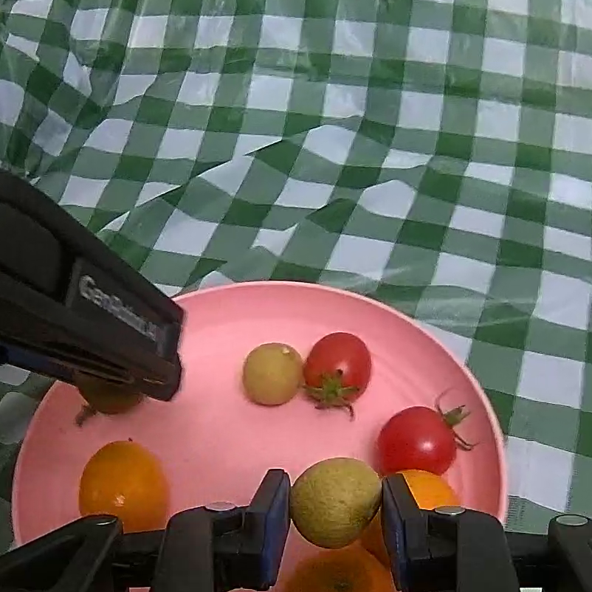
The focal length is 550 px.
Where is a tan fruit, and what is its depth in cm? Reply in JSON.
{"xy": [336, 495], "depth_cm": 12.5}
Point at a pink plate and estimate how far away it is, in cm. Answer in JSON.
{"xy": [217, 442], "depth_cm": 23.4}
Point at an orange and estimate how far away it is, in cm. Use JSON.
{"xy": [122, 479], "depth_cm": 19.0}
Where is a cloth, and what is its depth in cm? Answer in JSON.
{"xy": [435, 89], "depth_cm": 39.5}
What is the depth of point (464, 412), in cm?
22.2
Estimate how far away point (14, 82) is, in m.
0.319
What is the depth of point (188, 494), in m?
0.216
